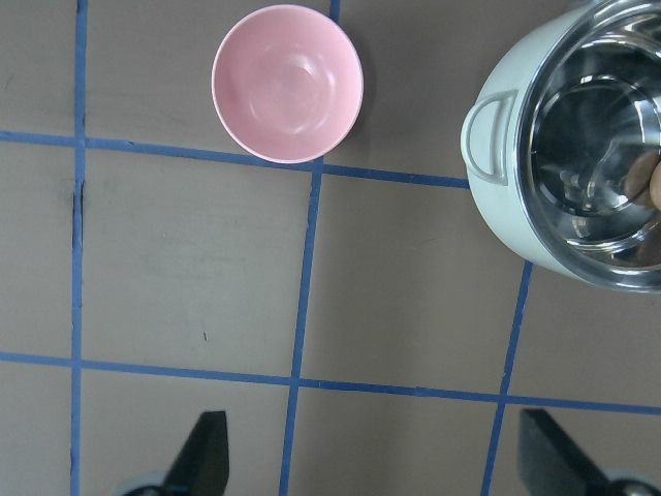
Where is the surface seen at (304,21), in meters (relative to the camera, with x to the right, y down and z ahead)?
(-0.027, -0.199, 0.421)

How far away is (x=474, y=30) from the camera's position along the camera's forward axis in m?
0.471

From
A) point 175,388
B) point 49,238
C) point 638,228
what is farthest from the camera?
point 175,388

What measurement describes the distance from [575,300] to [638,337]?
0.090 m

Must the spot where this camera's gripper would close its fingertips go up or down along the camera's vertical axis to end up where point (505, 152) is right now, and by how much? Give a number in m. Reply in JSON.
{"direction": "up", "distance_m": 0.133}

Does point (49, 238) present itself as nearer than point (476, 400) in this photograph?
Yes

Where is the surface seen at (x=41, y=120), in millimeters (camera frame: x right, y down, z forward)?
(-291, -126, 472)

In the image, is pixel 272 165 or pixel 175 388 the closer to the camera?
pixel 272 165

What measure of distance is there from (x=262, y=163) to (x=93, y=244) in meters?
0.196

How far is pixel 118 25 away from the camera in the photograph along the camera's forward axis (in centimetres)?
45.8

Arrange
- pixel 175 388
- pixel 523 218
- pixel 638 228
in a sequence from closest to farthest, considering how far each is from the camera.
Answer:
pixel 523 218 < pixel 638 228 < pixel 175 388

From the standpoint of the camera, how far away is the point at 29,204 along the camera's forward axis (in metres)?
0.487

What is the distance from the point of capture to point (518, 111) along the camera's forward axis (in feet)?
1.176

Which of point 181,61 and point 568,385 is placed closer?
point 181,61

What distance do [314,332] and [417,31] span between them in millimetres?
327

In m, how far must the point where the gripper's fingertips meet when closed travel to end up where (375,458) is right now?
0.439

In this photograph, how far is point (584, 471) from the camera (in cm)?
11.1

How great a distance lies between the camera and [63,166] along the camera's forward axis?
48.1 cm

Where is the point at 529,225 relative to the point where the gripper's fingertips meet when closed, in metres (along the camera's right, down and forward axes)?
(0.142, -0.075, 0.218)

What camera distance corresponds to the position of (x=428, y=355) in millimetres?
534

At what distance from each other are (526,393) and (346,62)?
41.1 centimetres

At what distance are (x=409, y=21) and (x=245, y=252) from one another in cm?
28.5

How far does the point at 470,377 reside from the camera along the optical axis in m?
0.541

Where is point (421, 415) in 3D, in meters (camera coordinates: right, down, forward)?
(0.100, 0.194, 0.548)

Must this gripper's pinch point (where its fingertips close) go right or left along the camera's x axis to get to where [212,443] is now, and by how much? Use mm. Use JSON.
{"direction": "left", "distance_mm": 45}

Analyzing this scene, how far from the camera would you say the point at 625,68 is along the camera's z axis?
1.418 feet

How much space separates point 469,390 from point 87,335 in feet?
1.402
